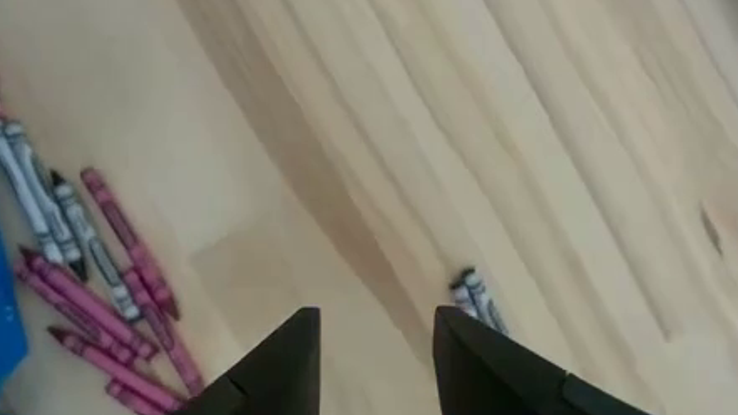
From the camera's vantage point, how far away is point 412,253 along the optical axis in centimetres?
29.8

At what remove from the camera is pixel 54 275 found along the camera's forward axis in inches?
10.59

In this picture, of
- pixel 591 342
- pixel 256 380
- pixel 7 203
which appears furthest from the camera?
pixel 591 342

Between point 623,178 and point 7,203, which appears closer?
point 7,203

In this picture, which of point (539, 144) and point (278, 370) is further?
point (539, 144)

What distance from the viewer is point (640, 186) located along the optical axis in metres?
0.313

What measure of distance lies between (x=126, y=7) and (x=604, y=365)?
326 mm

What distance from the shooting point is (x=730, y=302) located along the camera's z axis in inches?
12.50

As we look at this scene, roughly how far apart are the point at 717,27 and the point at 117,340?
1.218 ft

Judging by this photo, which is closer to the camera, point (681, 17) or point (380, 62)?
point (380, 62)

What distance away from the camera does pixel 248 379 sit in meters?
0.070

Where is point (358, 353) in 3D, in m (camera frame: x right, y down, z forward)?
(-0.006, 0.080, 0.293)

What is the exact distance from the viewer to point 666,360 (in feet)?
1.025

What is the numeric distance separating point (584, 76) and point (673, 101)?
53 mm

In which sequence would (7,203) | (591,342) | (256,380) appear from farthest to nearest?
(591,342), (7,203), (256,380)

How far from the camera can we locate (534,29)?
30.9cm

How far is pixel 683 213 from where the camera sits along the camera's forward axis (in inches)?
12.44

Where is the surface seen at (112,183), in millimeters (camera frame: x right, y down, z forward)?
(-137, -13, 281)

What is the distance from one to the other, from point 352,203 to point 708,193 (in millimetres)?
201

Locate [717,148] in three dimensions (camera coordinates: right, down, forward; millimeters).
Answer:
(194, -33, 319)

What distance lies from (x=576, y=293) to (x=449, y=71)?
0.464 ft

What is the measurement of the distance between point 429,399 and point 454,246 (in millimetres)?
85

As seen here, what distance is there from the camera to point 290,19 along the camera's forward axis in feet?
0.965
